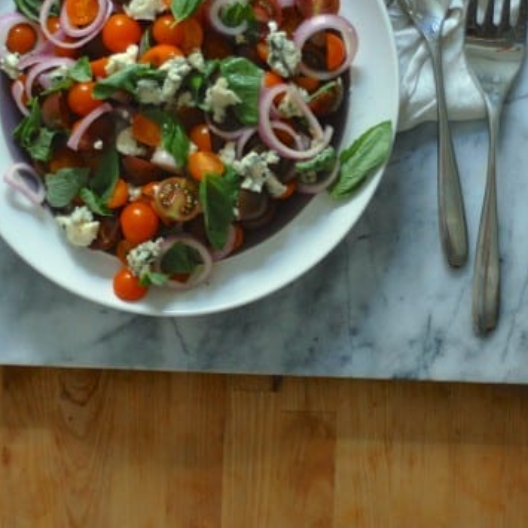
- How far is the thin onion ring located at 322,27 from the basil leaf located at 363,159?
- Roughly 8 cm.
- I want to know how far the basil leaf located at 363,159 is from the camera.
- About 95 cm.
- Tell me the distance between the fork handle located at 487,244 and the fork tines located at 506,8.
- Looks like 14 cm.
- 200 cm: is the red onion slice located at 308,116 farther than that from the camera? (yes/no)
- no
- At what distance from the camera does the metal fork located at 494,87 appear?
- About 99 cm.
